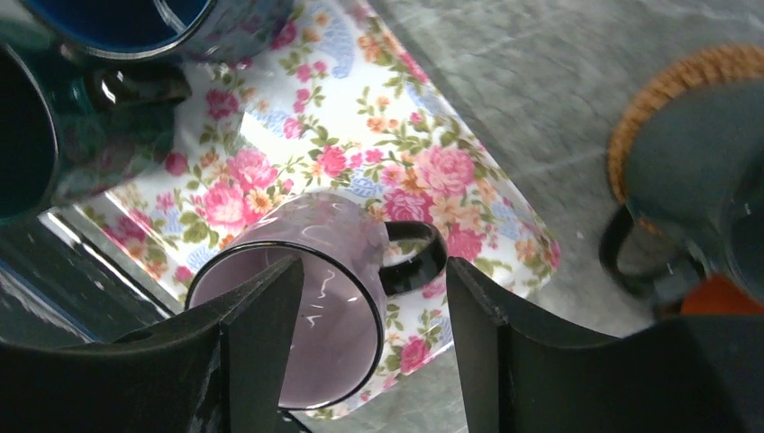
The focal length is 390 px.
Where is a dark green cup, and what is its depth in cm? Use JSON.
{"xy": [86, 113], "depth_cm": 16.4}
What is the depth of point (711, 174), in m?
0.14
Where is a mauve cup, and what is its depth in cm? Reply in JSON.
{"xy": [319, 227], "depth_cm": 17.5}
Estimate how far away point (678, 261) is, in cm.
15.9
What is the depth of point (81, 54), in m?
0.16
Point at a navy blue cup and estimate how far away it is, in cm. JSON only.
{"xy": [203, 31], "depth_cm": 14.0}
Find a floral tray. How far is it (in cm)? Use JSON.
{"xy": [324, 116], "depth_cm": 22.7}
